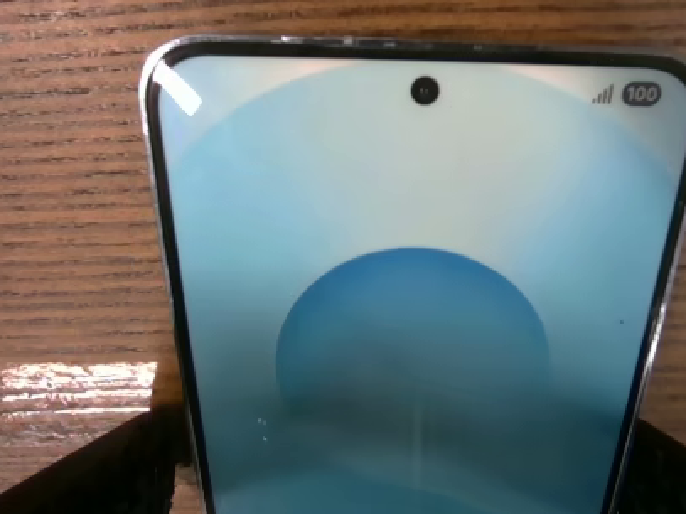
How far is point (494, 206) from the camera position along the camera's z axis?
7.1cm

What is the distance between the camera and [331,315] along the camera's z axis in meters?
0.079

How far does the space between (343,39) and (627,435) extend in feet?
0.242

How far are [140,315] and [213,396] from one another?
19 mm

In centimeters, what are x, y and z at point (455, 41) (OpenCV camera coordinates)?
(1.5, -2.9, 7.1)

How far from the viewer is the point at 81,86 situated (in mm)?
79

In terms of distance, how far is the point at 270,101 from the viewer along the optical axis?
0.070 m

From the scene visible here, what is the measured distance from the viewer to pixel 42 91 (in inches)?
3.17

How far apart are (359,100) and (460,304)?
31mm

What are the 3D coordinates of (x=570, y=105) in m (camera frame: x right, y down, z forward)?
(0.029, -0.019, 0.066)

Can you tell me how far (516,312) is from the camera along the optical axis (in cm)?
7.7

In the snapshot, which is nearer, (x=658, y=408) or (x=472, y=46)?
(x=472, y=46)

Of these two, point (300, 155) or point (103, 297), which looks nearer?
point (300, 155)

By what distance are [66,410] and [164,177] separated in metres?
0.052

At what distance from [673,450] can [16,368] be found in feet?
0.350

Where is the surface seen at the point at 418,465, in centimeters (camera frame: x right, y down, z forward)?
(1.2, 3.4, 8.8)

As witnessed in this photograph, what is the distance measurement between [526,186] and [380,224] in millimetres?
20

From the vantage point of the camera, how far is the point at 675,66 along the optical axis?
0.067 m

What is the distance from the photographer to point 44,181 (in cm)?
8.6

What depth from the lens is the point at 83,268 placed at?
90 mm

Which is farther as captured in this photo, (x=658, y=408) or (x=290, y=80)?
(x=658, y=408)
